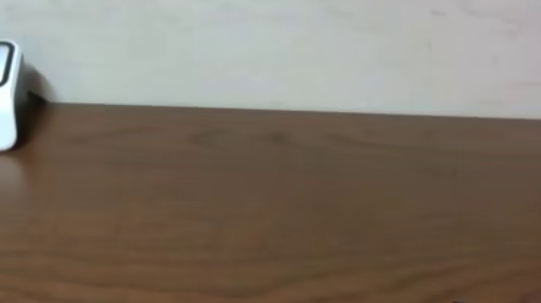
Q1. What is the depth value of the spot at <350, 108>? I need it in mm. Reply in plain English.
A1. It's roughly 638 mm from the lens.

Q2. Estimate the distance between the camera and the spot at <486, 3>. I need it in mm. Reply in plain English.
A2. Approximately 597 mm.

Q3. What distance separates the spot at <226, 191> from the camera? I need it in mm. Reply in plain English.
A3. Somewhere near 444 mm.

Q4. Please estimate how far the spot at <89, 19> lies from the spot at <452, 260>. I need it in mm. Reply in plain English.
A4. My estimate is 452 mm.

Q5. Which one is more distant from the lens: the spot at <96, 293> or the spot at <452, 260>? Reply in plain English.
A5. The spot at <452, 260>.

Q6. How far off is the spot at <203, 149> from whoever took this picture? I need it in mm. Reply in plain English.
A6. Maybe 512 mm.

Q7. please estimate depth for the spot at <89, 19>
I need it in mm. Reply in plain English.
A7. 538 mm, roughly.

